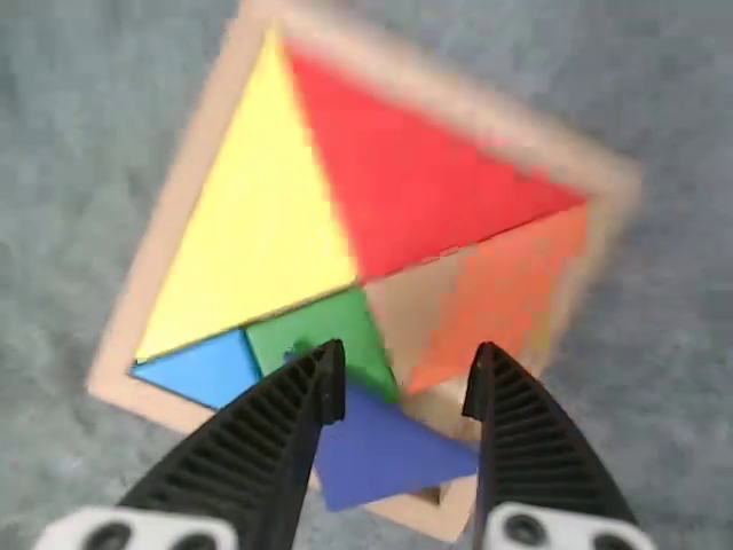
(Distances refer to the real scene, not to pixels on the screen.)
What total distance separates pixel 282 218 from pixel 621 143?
104 millimetres

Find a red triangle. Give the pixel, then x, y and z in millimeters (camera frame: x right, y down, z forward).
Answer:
[411, 173], at (9, -29, 147)

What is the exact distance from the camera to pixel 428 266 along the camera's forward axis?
5.92 inches

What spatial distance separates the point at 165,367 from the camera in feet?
0.50

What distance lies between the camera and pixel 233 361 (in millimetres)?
152

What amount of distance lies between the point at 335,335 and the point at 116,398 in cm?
6.8

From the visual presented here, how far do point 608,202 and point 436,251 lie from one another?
0.170 ft

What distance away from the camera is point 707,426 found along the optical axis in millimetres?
167

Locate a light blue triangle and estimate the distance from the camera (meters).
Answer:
(206,369), 0.153 meters

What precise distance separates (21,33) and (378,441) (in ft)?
0.52

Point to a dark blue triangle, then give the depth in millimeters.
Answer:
(383, 453), 151 millimeters

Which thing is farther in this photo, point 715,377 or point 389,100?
point 715,377

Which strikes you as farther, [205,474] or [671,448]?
[671,448]

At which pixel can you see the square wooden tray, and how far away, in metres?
(159, 248), 0.149 metres

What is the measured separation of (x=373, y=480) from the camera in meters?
0.15

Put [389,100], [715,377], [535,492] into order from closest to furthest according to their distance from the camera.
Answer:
[535,492] < [389,100] < [715,377]

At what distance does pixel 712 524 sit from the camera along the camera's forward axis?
0.558 feet

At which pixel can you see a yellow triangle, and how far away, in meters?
[259, 230], 0.148 meters

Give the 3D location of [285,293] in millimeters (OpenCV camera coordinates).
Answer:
(-27, 5, 150)

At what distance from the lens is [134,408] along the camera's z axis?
0.506 ft

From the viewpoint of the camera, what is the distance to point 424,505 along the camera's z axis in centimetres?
15.8

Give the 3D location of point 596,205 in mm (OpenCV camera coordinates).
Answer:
(63, -20, 150)
